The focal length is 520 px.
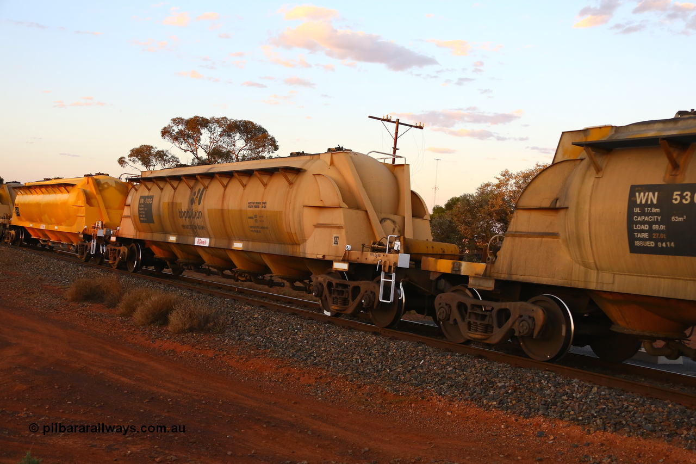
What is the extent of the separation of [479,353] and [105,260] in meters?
17.2

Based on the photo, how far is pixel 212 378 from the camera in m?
7.57

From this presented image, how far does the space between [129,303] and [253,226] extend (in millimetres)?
3267

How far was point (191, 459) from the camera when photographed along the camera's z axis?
15.7 feet

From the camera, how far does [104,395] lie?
6570mm

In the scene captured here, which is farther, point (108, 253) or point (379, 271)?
point (108, 253)

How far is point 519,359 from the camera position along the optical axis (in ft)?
26.2

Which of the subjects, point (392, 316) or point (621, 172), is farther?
point (392, 316)

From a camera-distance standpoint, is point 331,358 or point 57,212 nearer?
point 331,358

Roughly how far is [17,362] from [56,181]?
60.3 ft

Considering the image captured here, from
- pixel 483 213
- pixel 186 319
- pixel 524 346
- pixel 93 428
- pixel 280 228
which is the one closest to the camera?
pixel 93 428

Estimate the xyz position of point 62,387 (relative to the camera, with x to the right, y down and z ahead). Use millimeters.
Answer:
(-3714, 2025, 6789)

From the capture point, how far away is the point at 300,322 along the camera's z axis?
10836 millimetres

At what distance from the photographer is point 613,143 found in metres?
6.75

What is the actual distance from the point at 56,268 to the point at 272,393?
14.5 m

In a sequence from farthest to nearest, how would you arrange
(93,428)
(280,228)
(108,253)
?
(108,253) → (280,228) → (93,428)

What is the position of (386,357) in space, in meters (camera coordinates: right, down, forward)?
(0.62, 2.01, 8.39)

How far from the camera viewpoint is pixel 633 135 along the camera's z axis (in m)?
6.66

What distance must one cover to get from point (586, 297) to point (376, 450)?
4017mm

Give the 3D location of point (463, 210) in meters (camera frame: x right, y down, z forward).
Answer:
(5.83, -1.10, 26.42)

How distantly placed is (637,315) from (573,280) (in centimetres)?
89

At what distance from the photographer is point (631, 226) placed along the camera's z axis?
644 cm

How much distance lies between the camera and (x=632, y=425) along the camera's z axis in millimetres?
5688
